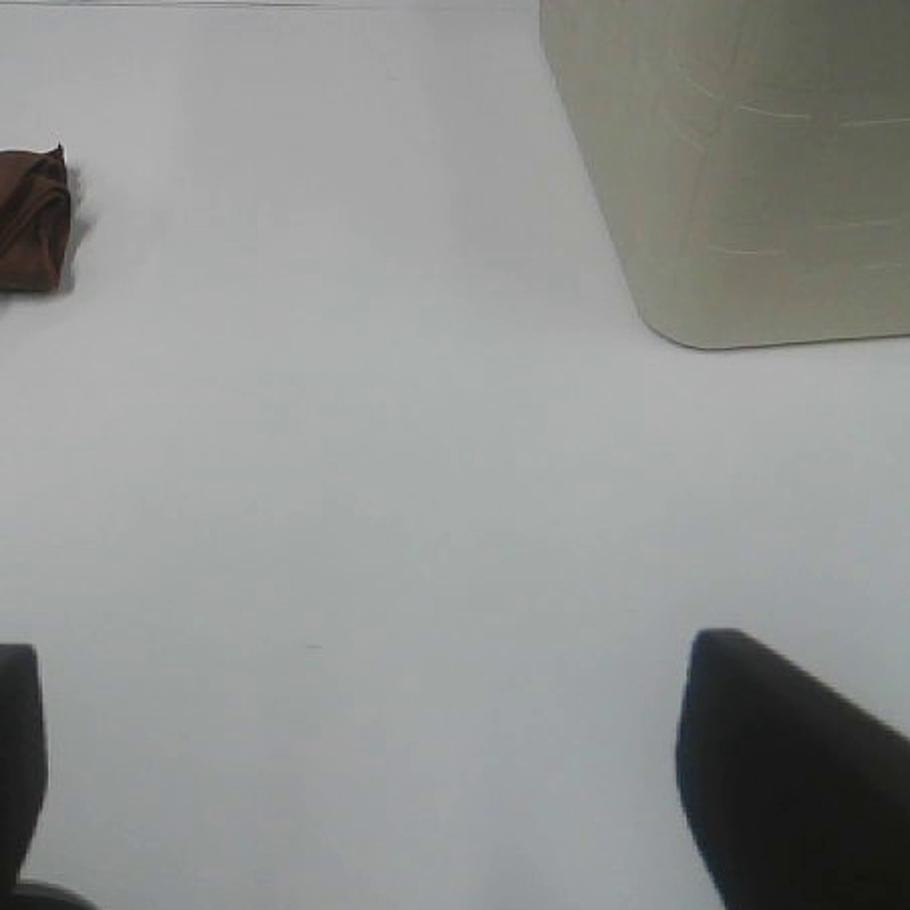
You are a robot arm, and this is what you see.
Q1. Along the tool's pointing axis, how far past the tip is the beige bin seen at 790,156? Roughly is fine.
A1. 28 cm.

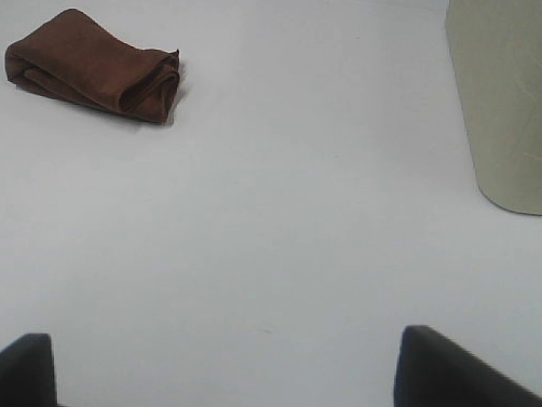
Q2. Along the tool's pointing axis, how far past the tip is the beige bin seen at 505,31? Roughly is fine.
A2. 34 cm.

